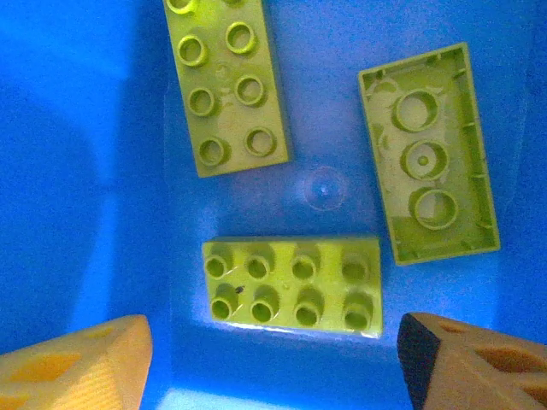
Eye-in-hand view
If x runs from the photo's left edge rightward, is the lime green lego at 419,98's x minus the lime green brick at 310,284's x negative? -> No.
Listing the lime green brick at 310,284 and the lime green lego at 419,98 by position from left to right, someone accidentally reversed the order. Which ended up first, the lime green brick at 310,284 or the lime green lego at 419,98? -> The lime green lego.
If the photo is rotated 90 degrees clockwise, which ends up farther left: the lime green lego at 419,98 or the lime green brick at 310,284? -> The lime green brick.
